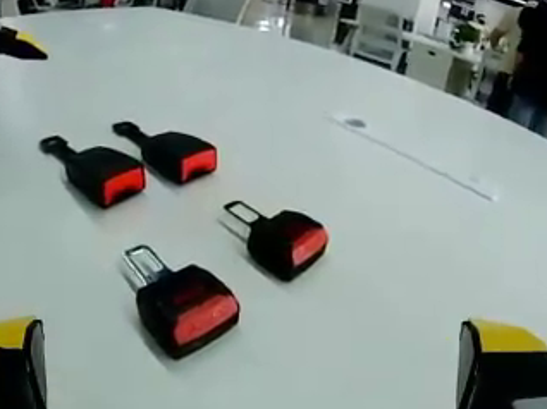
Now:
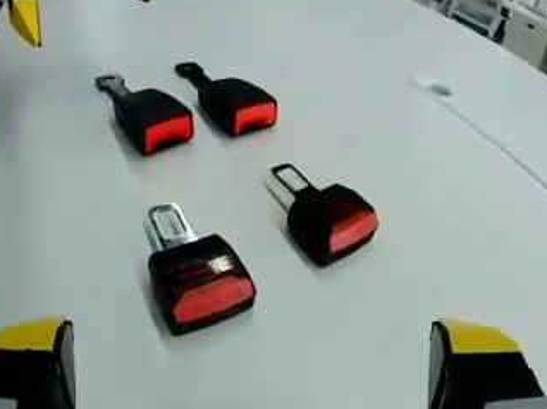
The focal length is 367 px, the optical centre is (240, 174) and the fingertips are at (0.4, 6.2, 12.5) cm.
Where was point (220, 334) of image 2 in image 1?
[215, 351]
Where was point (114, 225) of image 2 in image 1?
[89, 275]
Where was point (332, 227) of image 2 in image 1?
[292, 244]
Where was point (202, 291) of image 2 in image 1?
[194, 312]
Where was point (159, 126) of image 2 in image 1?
[115, 179]
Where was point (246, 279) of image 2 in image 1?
[231, 296]
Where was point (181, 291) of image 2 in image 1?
[176, 315]
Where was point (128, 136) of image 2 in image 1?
[83, 192]
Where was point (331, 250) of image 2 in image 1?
[293, 264]
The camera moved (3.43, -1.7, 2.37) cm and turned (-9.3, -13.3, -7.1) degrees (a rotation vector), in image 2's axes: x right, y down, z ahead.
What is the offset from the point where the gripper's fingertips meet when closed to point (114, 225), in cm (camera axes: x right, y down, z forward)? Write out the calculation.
In image 1: (89, 275)
Lens distortion: too large to triangulate
Depth by eye ≈ 24.7 cm
Right of the camera ≈ -8.9 cm
Down from the camera ≈ 3.6 cm
From the fingertips = (right, down, depth) - fingertips = (-8.9, 3.6, 24.7) - (0.4, 6.2, 12.5) = (-9.3, -2.6, 12.2) cm
Would the fingertips close on that exact spot? no
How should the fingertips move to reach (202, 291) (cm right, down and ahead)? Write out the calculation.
In image 1: (194, 312)
Lens distortion: small
Corrected for the turn = (194, 312) rotated by (9.3, 13.3, 7.1) degrees = (267, 245)
Disparity in x = 267 - 202 = 65 px
Pixels from centre = 267 - 240 = 27 px
Depth = (focal length * move right - pixels from centre * move ahead) / disparity = (367 * 3.43 - 27 * 2.37) / 65 = (1258.81 - 63.99) / 65 = 1194.82 / 65 = 18.4 cm
Right of the camera ≈ -2.0 cm
Down from the camera ≈ 6.1 cm
From the fingertips = (right, down, depth) - fingertips = (-2.0, 6.1, 18.4) - (0.4, 6.2, 12.5) = (-2.4, -0.1, 5.9) cm
Would the fingertips close on that exact spot? no
